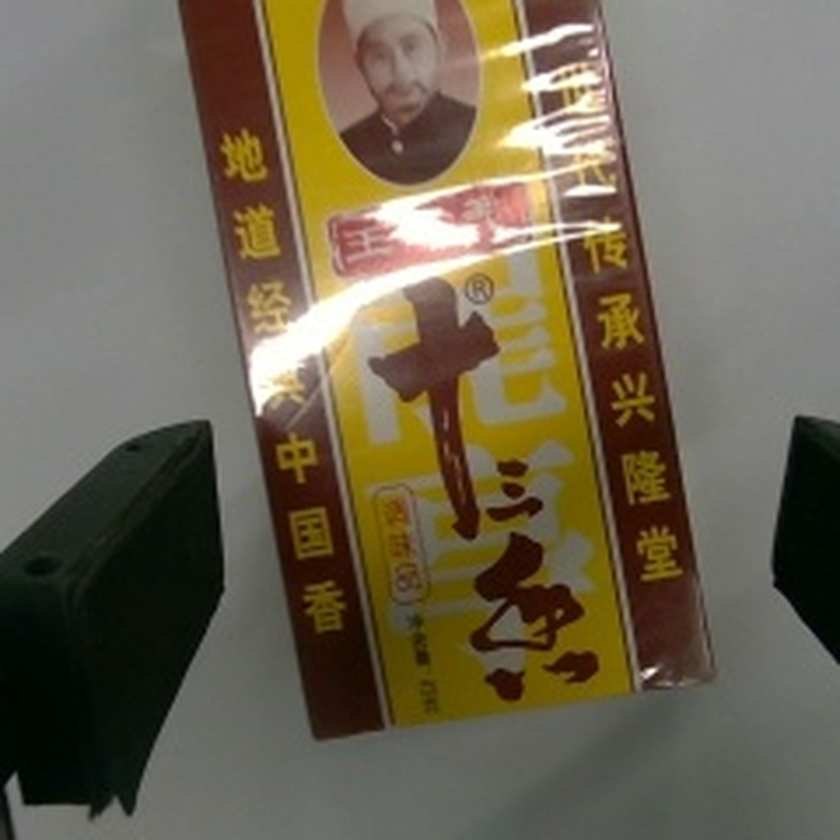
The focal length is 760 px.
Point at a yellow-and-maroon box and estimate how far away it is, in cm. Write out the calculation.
Pixel: (428, 204)
Edge pixels: (248, 375), (651, 304)
Size in pixels = √((651 - 248)² + (375 - 304)²) = 409 px
Physical size ≈ 5.7 cm
Distance = focal length × physical size / size in pixels = 760 × 5.7 / 409 = 10.6 cm
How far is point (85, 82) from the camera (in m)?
0.13
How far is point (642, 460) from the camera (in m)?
0.11
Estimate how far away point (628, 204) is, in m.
0.10
